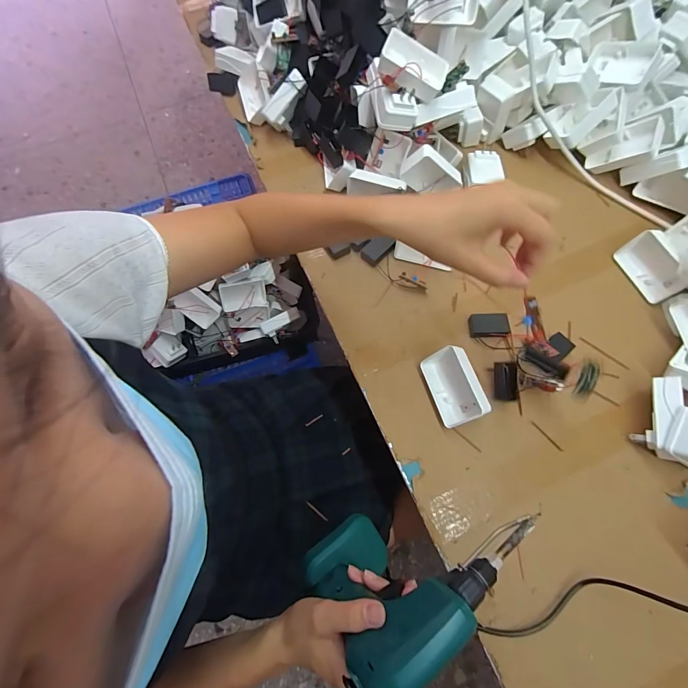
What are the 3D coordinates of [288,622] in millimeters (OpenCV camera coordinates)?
(-49, 245, 301)

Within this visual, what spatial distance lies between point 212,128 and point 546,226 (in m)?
1.91

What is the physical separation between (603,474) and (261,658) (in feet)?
1.35

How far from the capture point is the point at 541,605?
35.6 cm

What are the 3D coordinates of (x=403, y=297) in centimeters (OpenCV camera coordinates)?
(8.7, -6.8, 50.2)

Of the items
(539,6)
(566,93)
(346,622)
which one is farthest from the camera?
(539,6)

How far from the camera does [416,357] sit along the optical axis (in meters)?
0.47

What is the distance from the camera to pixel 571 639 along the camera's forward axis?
353 millimetres

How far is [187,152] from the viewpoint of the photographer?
5.573 feet

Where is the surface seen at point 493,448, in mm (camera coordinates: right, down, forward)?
(183, 128, 419)

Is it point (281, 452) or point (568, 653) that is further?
point (281, 452)

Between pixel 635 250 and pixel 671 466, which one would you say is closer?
pixel 671 466

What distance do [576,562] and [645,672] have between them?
0.11m

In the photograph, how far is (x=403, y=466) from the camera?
1.360ft

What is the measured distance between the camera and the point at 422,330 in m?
0.48

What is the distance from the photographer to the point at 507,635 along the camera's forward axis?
34.8cm

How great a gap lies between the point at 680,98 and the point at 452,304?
513 millimetres

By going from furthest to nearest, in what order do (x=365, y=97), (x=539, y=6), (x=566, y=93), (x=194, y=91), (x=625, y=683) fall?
(x=194, y=91) → (x=539, y=6) → (x=566, y=93) → (x=365, y=97) → (x=625, y=683)

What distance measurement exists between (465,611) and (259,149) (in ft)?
2.30

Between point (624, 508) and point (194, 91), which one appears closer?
point (624, 508)

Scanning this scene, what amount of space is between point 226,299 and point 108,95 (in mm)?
1875

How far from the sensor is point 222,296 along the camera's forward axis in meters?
0.71

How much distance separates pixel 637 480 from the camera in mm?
401
